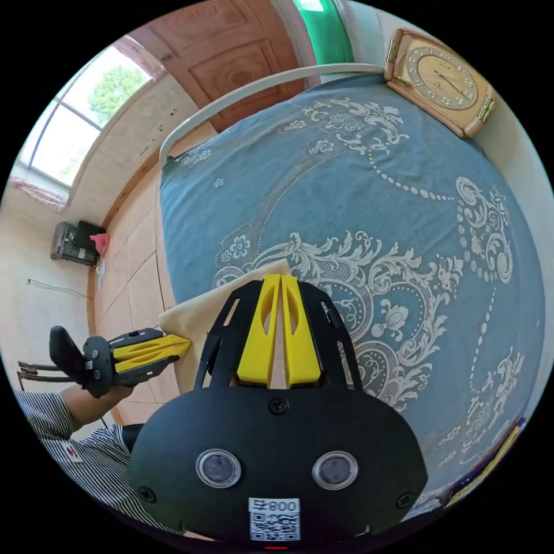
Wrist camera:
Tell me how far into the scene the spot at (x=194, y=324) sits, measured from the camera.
About 12.2 in.
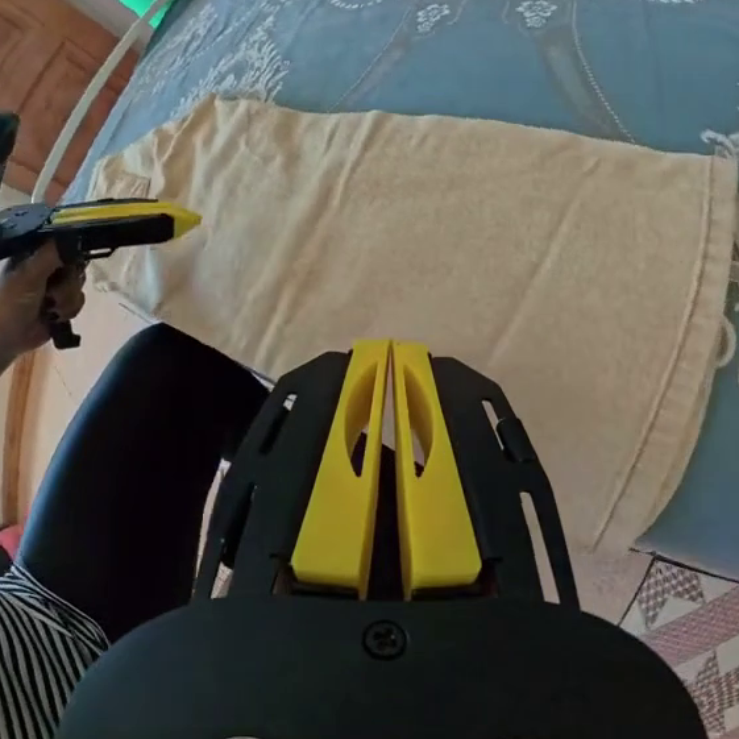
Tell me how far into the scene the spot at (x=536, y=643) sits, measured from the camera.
About 1.7 in.
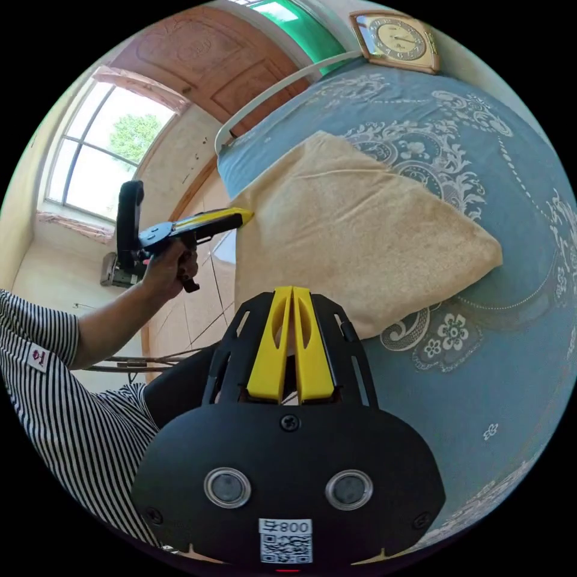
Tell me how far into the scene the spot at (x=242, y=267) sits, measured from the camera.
About 13.7 in.
